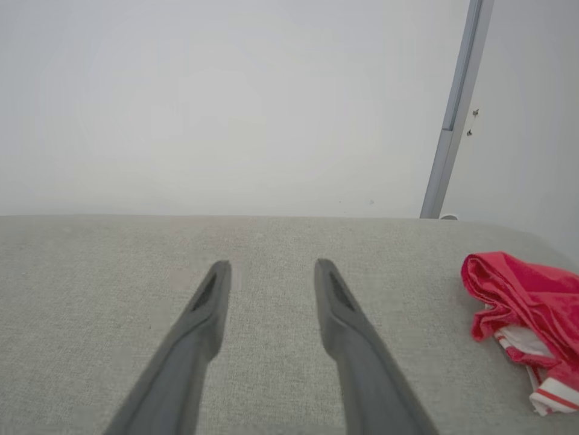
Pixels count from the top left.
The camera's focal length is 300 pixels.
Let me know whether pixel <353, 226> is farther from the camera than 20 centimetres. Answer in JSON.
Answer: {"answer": true}
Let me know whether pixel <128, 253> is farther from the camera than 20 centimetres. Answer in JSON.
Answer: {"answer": true}
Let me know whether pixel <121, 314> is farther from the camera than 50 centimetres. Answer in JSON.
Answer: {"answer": false}
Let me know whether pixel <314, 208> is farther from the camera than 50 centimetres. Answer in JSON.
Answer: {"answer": true}
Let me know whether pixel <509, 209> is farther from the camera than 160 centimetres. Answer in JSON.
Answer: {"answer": false}
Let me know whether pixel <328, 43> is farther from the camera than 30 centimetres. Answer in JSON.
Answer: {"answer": true}
